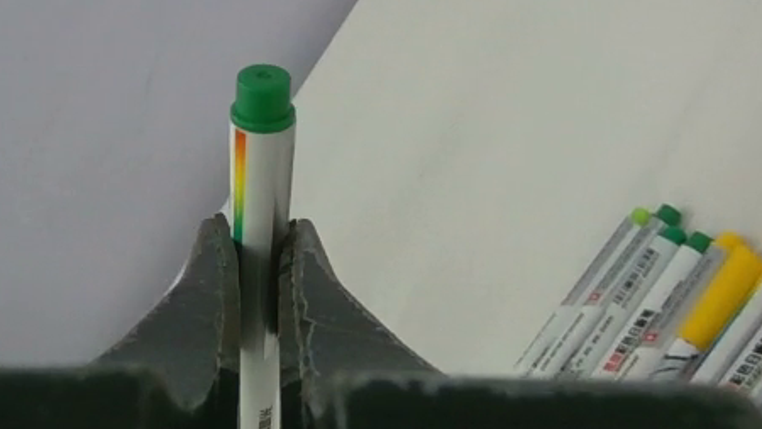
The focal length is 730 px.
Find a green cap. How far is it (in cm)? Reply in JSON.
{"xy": [263, 112], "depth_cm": 11.4}
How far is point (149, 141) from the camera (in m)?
0.821
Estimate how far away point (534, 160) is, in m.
0.420
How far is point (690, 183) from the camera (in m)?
0.320
